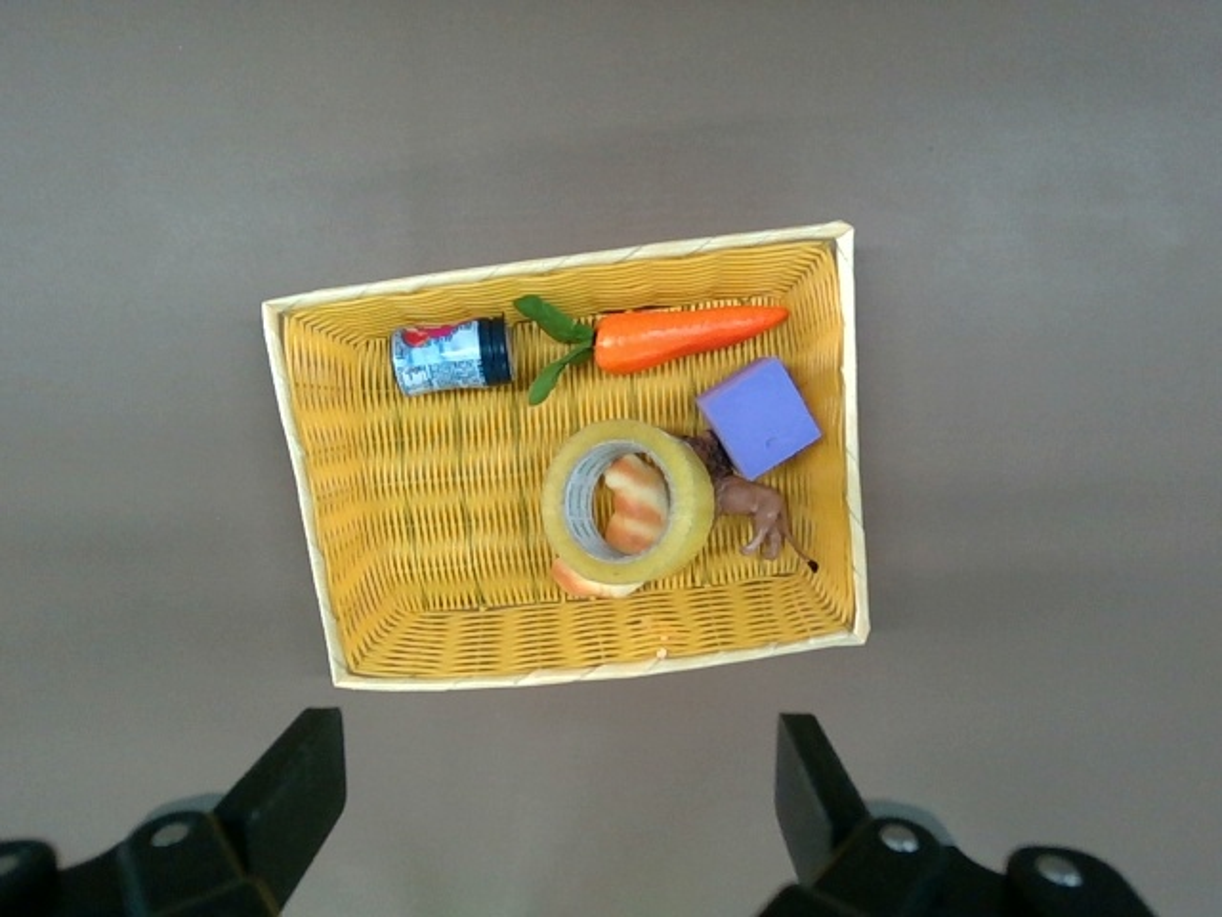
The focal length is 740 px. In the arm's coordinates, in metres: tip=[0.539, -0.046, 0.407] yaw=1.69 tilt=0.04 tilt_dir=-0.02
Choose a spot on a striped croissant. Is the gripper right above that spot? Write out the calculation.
Striped croissant: pixel (638, 505)
Where the gripper would land: (598, 467)
Error right in the picture: about 0.029 m
Error up in the picture: about -0.029 m
Picture right, in the arm's axes = (cos(yaw), sin(yaw)) = (cos(1.69), sin(1.69)) = (-0.119, 0.993)
Picture up, in the arm's axes = (-sin(yaw), cos(yaw)) = (-0.993, -0.119)
Move = error right * picture right + error up * picture up = 0.029 * (-0.119, 0.993) + (-0.029) * (-0.993, -0.119) = (0.025, 0.032) m
Goal = tip + move = (0.539, -0.046) + (0.025, 0.032) = (0.564, -0.014) m
Distance to move = sqrt(0.025^2 + 0.032^2) = 0.041 m
Lined up (within 0.02 m)? 0.041 >= 0.02, so no
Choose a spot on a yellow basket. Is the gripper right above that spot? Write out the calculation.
Yellow basket: pixel (306, 478)
Where the gripper would land: (598, 467)
Error right in the picture: about -0.201 m
Error up in the picture: about -0.002 m
Picture right, in the arm's axes = (cos(yaw), sin(yaw)) = (cos(1.69), sin(1.69)) = (-0.119, 0.993)
Picture up, in the arm's axes = (-sin(yaw), cos(yaw)) = (-0.993, -0.119)
Move = error right * picture right + error up * picture up = -0.201 * (-0.119, 0.993) + (-0.002) * (-0.993, -0.119) = (0.026, -0.199) m
Goal = tip + move = (0.539, -0.046) + (0.026, -0.199) = (0.565, -0.245) m
Distance to move = sqrt(0.026^2 + (-0.199)^2) = 0.201 m
Lined up (within 0.02 m)? 0.201 >= 0.02, so no
